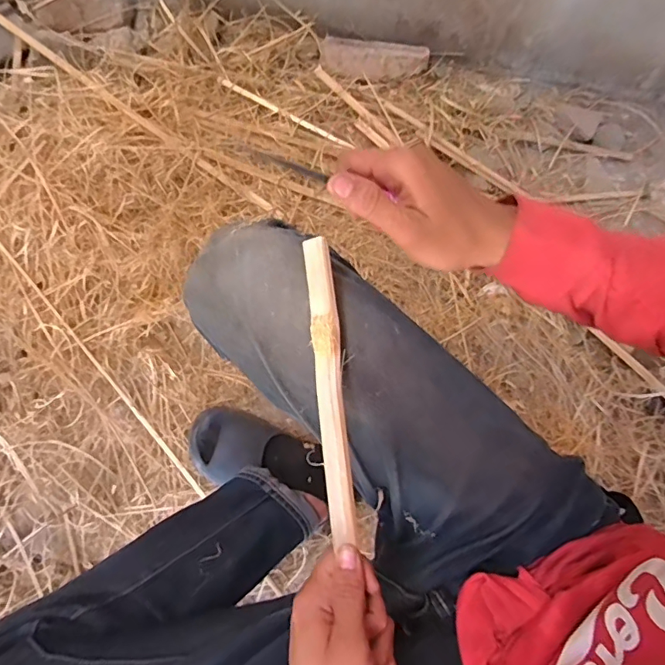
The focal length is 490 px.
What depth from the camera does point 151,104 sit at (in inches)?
35.81

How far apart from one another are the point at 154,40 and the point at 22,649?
3.436 feet

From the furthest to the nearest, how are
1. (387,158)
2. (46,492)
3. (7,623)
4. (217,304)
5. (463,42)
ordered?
(463,42), (46,492), (7,623), (217,304), (387,158)

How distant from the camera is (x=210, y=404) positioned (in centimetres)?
82.7

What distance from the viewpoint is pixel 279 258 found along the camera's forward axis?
381 millimetres

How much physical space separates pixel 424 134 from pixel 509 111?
214 millimetres

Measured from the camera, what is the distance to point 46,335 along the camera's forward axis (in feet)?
2.688

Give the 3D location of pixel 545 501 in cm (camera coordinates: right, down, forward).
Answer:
(19.1, 15.2, 43.9)

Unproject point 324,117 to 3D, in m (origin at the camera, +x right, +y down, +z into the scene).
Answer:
(-0.015, -0.401, 0.910)

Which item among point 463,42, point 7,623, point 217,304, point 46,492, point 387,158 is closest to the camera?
point 387,158

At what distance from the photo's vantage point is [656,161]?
3.020 feet

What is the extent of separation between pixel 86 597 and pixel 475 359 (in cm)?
62.4

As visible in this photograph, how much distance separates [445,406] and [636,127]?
0.856 m

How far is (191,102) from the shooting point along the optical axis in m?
0.931

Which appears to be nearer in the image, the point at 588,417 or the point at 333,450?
the point at 333,450

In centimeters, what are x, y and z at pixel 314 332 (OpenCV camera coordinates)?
(-1.4, 0.0, 37.3)

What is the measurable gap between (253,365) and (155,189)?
61.8cm

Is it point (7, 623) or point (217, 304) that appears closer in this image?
point (217, 304)

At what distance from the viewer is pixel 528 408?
30.96 inches

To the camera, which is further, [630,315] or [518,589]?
[518,589]

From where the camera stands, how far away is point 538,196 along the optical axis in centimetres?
90.1

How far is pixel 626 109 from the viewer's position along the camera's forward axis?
0.944 metres

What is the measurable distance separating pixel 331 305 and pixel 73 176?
28.04 inches
